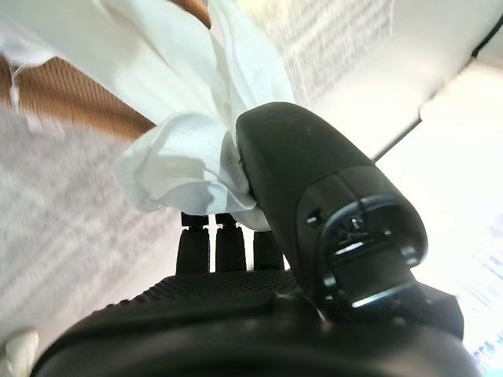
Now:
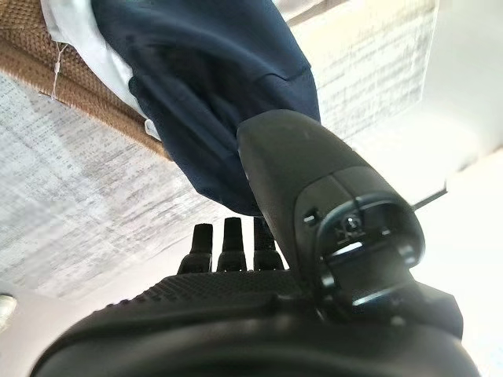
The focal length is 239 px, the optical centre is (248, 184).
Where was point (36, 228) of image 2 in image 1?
[37, 255]
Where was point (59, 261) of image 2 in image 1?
[70, 280]
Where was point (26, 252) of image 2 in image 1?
[33, 281]
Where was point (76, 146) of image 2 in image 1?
[54, 160]
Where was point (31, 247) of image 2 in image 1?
[36, 274]
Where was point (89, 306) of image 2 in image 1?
hidden
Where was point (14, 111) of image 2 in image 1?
out of view
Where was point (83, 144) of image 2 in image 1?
[61, 156]
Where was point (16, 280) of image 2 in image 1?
[31, 309]
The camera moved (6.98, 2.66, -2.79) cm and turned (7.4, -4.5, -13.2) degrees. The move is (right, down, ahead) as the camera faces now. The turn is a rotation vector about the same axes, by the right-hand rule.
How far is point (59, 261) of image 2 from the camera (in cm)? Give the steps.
Same point in image 1: (70, 280)
Lens distortion: small
Corrected for the turn = (70, 280) rotated by (-7.4, 4.5, 13.2) degrees = (70, 269)
Shift in x = 70 - 59 = 11 px
Pixels from centre = 70 - 248 = -178 px
Depth = (focal length × move right - pixels from centre × move ahead) / shift = (239 × 6.98 - (-178) × (-2.79)) / 11 = (1668.22 - 496.62) / 11 = 1171.6 / 11 = 106.5 cm
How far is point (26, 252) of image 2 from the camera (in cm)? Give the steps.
Same point in image 1: (33, 281)
Lens distortion: small
Corrected for the turn = (33, 281) rotated by (-7.4, 4.5, 13.2) degrees = (37, 261)
Shift in x = 37 - 26 = 11 px
Pixels from centre = 37 - 248 = -211 px
Depth = (focal length × move right - pixels from centre × move ahead) / shift = (239 × 6.98 - (-211) × (-2.79)) / 11 = (1668.22 - 588.69) / 11 = 1079.53 / 11 = 98.1 cm
